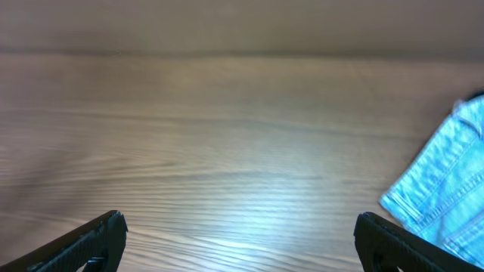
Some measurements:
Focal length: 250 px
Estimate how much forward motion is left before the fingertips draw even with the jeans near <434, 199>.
Approx. 19.8 cm.
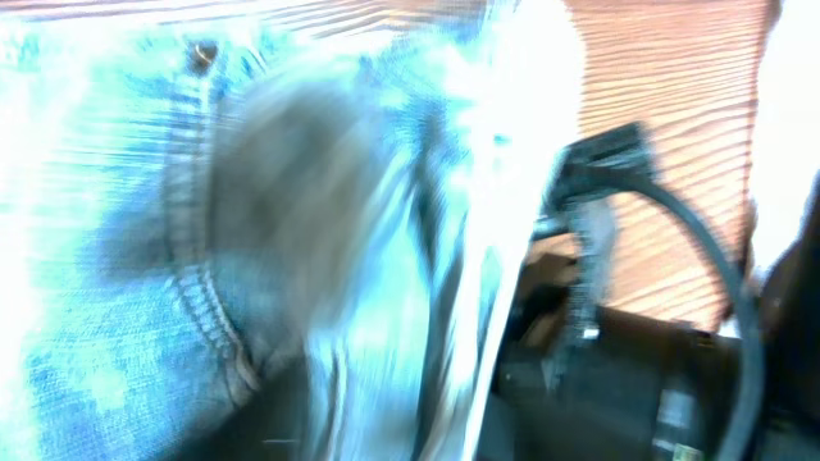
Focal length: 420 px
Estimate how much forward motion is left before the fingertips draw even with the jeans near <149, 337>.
Approx. 7.3 cm.
